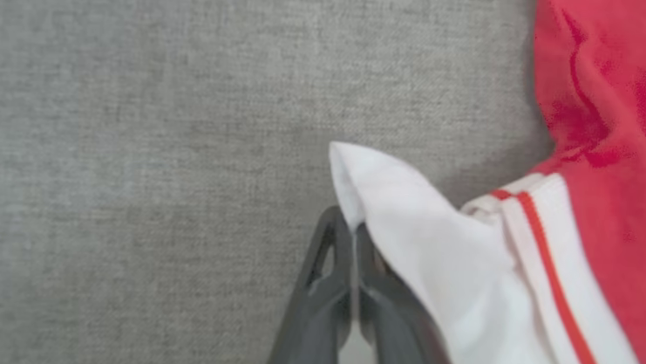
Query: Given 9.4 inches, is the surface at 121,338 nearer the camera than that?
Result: yes
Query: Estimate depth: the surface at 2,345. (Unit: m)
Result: about 0.107 metres
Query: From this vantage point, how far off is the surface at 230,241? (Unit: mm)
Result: about 113 millimetres
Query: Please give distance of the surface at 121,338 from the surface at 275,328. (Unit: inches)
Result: about 1.5 inches
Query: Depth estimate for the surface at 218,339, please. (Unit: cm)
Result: about 11.1 centimetres
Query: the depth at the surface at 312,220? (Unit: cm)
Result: about 11.5 centimetres
